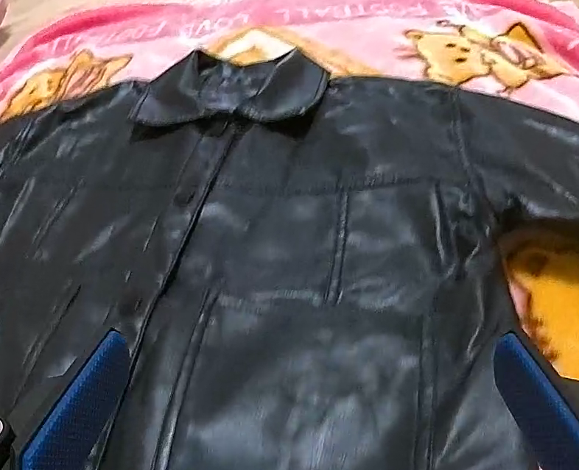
Check: the spot at (359, 173) nearer than 0.2 metres to camera? no
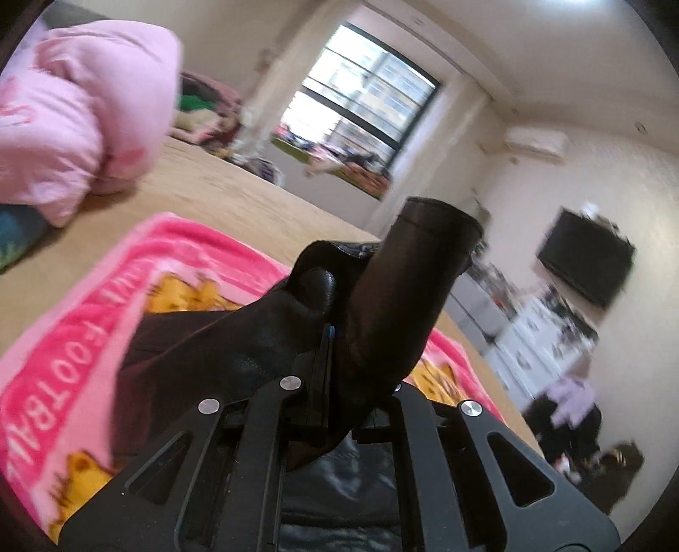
Check: the spot at (296, 193) nearer than 1 metre to camera? no
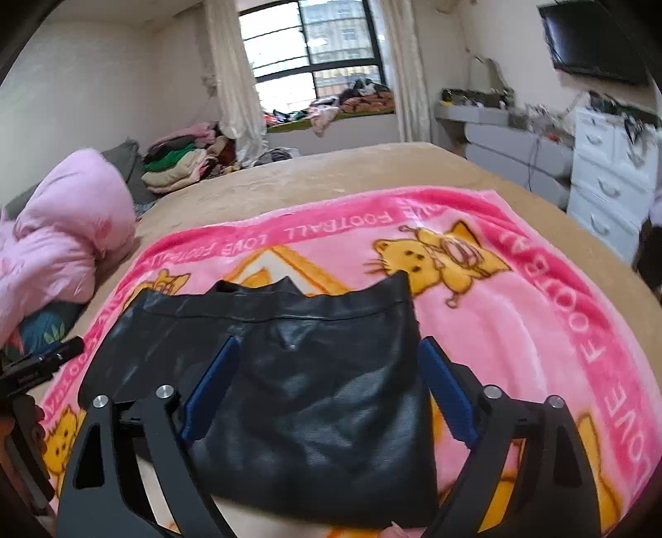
Check: the spot at (504, 354) nearer than 0.44 metres to camera? yes
